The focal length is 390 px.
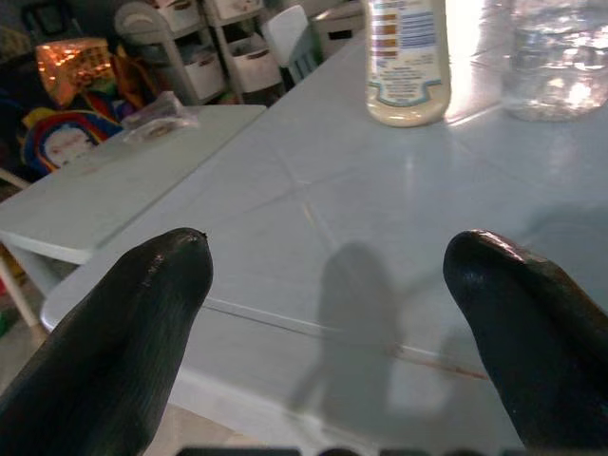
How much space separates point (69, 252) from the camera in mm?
748

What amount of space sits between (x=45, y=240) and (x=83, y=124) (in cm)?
67.5

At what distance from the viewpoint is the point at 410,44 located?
244 mm

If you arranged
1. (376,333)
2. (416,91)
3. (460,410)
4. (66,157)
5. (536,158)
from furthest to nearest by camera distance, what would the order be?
(66,157) > (416,91) > (536,158) > (376,333) > (460,410)

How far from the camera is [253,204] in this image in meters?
0.232

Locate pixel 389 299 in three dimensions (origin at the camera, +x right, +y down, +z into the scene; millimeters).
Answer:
(33, 30, 155)

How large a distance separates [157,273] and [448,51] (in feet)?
0.815

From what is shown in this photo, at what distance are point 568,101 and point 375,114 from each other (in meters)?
0.120

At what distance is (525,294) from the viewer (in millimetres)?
72

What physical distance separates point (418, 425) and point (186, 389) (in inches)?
3.34

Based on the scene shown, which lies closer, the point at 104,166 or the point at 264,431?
the point at 264,431

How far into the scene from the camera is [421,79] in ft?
0.837

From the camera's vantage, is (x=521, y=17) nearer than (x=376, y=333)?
No

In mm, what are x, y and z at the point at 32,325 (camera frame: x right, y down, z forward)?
(-798, 291, 1122)

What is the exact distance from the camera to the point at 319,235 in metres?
0.196

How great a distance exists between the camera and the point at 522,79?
242 millimetres

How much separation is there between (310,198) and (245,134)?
0.132 meters

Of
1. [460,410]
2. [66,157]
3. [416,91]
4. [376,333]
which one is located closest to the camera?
[460,410]

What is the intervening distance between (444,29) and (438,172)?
0.095 metres

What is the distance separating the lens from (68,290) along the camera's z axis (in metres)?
0.197

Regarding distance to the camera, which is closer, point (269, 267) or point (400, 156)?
point (269, 267)

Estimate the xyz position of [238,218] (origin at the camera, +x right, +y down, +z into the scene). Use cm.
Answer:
(-3.9, -0.4, 22.3)

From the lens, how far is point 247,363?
143 mm
